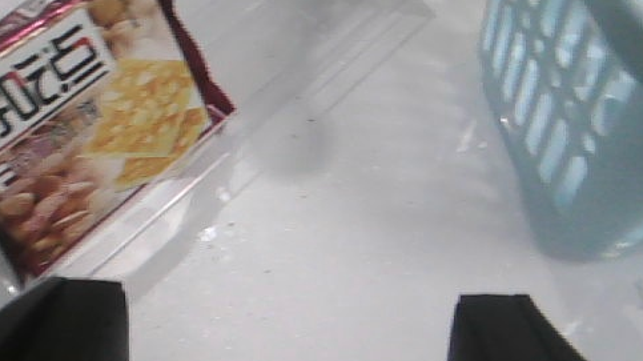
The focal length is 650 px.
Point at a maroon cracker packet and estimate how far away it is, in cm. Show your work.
Pixel: (80, 100)
Edges: (4, 17), (135, 192)
Size in the image = √((135 - 4)² + (192 - 17)²) = 219 px
Real size ≈ 10.9 cm
Depth = focal length × real size / size in the image = 650 × 10.9 / 219 = 32.4 cm
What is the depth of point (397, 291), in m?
0.352
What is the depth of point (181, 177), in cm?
39.0
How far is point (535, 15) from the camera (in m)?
0.310
